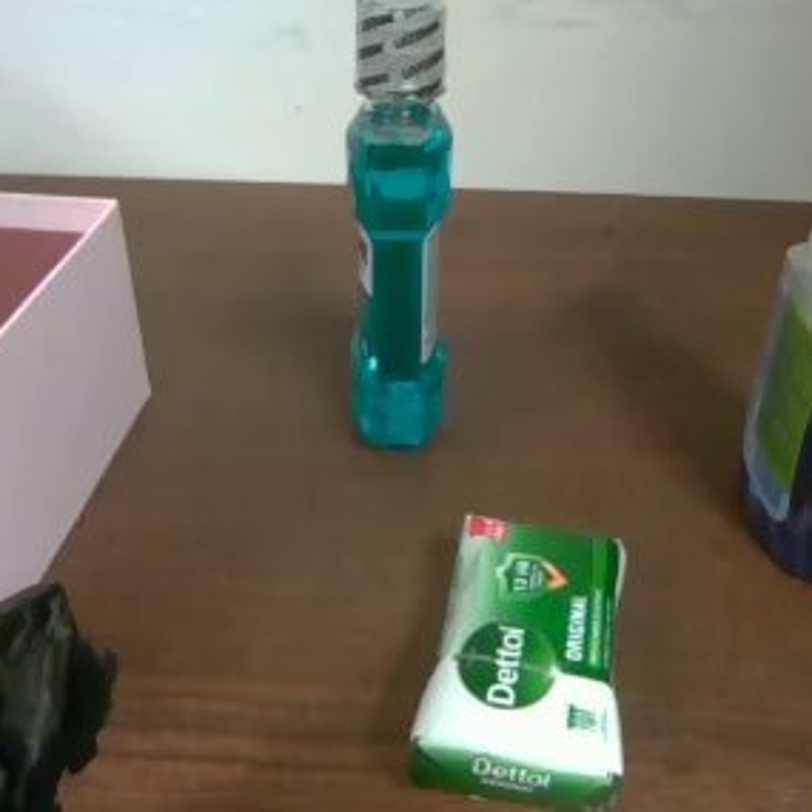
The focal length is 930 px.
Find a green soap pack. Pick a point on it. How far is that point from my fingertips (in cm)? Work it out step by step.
Where the fingertips would meet: at (522, 635), depth: about 9.5 cm
Green soap pack: at (517, 727), depth: about 24.3 cm
Forward = object depth - fingertip depth = 24.3 - 9.5 = 14.8 cm
Right of the fingertips: about -0.2 cm
Down from the fingertips: about 7.9 cm
Total distance = sqrt(forward^2 + right^2 + down^2) = sqrt(14.8^2 + (-0.2)^2 + 7.9^2) = 16.8 cm
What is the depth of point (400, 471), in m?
0.374
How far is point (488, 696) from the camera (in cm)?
24.8
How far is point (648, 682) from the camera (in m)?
0.293
